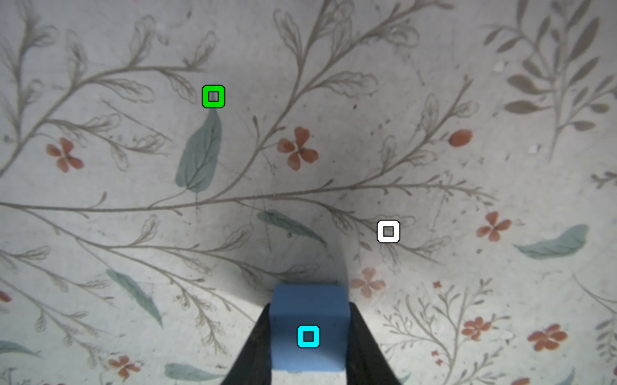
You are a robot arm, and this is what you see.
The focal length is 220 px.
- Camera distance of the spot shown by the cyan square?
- 3.2 inches
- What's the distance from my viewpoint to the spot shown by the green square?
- 2.9 inches
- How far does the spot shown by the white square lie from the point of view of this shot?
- 3.5 inches
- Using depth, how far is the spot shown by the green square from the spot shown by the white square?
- 3.2 inches
